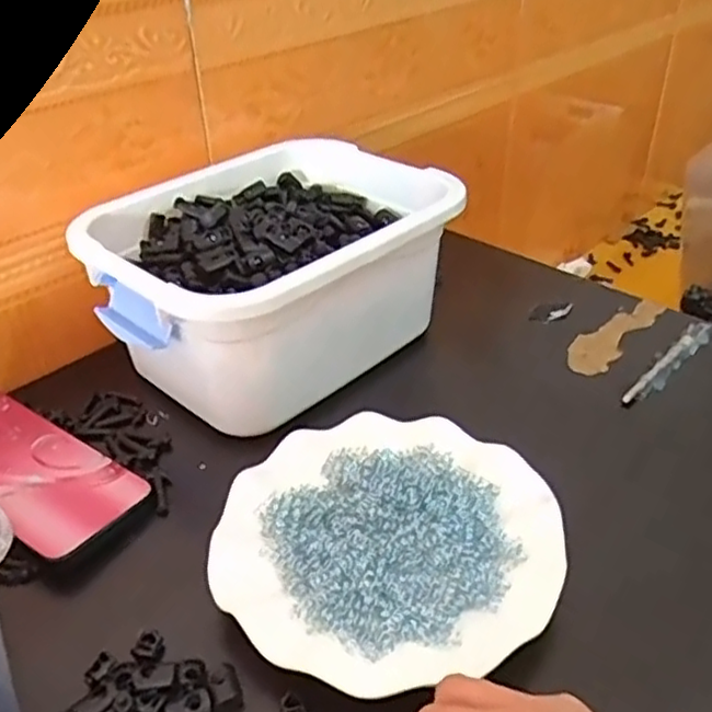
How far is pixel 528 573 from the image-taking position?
0.382 meters

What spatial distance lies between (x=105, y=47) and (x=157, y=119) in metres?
0.065

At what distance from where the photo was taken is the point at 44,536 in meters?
0.407

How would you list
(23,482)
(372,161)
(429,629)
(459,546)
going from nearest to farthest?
(429,629)
(459,546)
(23,482)
(372,161)

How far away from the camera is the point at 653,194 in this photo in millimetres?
1326

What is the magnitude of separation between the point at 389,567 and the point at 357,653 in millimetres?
51

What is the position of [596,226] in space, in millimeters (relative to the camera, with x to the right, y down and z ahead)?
(386, -208, 1178)

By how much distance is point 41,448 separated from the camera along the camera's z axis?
0.466 m

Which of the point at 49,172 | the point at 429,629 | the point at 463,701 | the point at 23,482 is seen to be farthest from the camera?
the point at 49,172

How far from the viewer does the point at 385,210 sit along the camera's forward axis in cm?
59.0

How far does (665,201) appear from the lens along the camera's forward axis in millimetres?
1306

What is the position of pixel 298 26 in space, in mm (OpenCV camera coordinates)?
(-48, -273, 608)

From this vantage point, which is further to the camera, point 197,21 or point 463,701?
point 197,21

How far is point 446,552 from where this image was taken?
0.394 metres

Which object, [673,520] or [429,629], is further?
[673,520]

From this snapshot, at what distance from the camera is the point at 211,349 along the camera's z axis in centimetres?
44.8

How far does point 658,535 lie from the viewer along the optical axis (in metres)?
0.517

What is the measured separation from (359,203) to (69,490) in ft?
1.031

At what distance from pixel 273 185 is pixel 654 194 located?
951 millimetres

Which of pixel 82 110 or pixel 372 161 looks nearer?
pixel 82 110

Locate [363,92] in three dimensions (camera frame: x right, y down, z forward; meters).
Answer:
(0.007, -0.251, 0.700)

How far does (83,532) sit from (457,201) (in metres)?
0.320

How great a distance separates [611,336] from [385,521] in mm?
272
